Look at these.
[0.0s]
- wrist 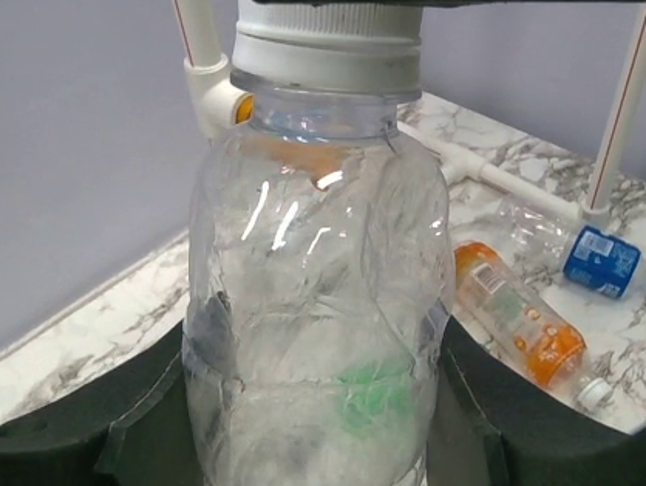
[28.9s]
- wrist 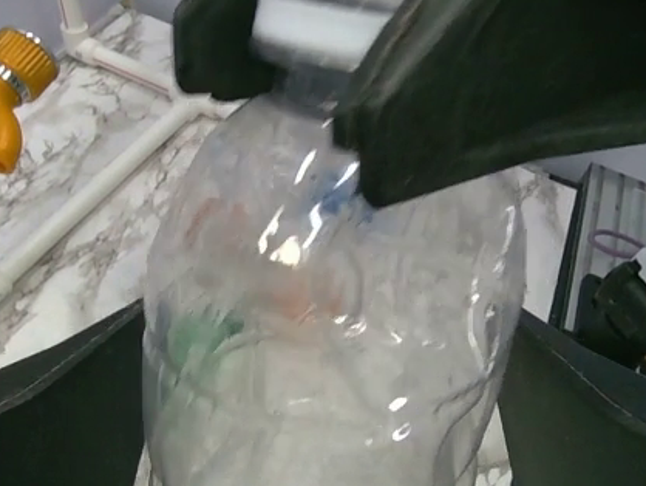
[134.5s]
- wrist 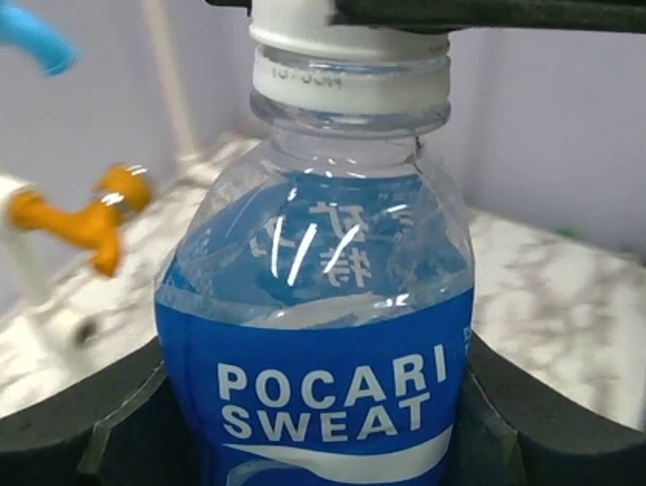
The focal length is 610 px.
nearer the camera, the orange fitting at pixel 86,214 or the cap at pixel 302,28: cap
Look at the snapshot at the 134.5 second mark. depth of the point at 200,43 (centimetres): 93.5
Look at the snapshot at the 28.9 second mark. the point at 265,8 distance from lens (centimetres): 7.6
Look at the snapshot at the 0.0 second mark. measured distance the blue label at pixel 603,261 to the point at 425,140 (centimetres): 32.8
